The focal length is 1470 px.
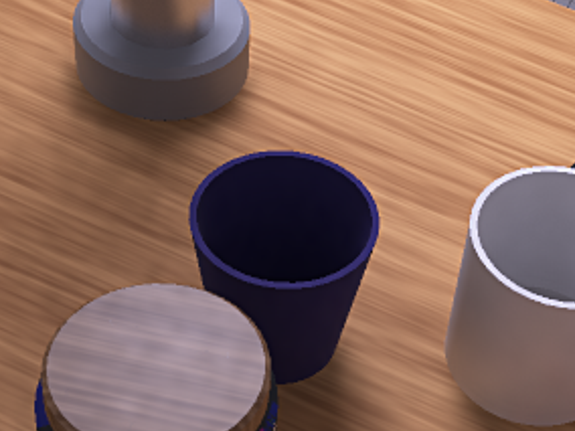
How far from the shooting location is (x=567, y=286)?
27.07 inches

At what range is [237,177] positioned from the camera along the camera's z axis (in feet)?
2.098

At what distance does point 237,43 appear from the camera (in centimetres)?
75.8

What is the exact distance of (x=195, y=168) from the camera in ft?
2.436

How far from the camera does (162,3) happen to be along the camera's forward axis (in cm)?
72.8

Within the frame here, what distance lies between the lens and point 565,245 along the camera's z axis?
0.671m

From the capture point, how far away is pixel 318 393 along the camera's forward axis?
652 mm

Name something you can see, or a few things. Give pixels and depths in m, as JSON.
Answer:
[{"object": "mug", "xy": [559, 260], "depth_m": 0.678}, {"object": "cup", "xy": [286, 241], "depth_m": 0.669}]

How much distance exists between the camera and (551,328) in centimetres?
59.6
